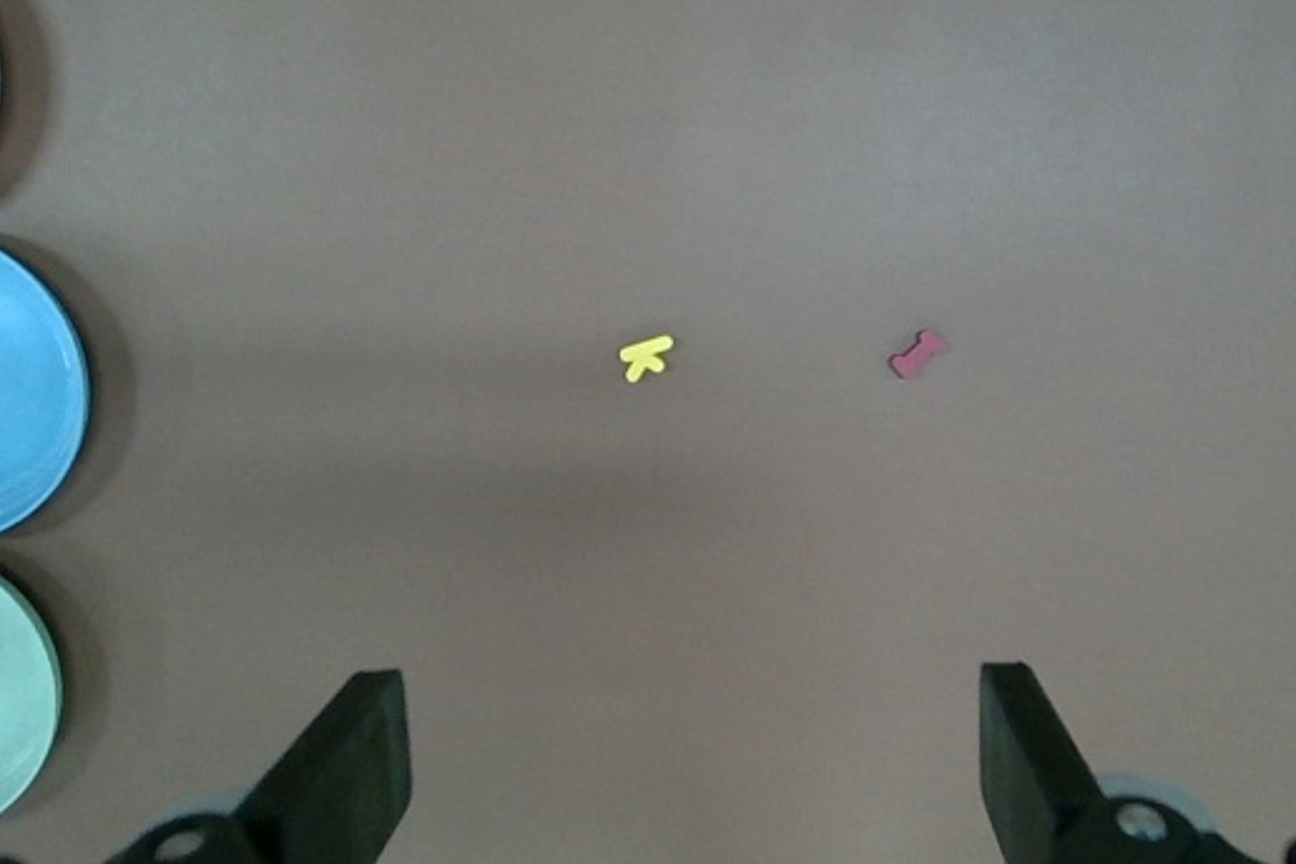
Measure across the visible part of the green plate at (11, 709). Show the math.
Real size ≈ 14.7 cm
Opposite edges: (7, 583), (7, 810)
Size in the image = 810 - 583 = 227 px
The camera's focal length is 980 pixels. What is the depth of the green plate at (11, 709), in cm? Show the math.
Depth = focal length × real size / size in the image = 980 × 14.7 / 227 = 63.5 cm
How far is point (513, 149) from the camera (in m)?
0.60
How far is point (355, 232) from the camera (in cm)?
60.2
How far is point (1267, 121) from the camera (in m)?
0.59
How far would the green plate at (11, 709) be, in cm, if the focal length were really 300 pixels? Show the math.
Depth = focal length × real size / size in the image = 300 × 14.7 / 227 = 19.4 cm
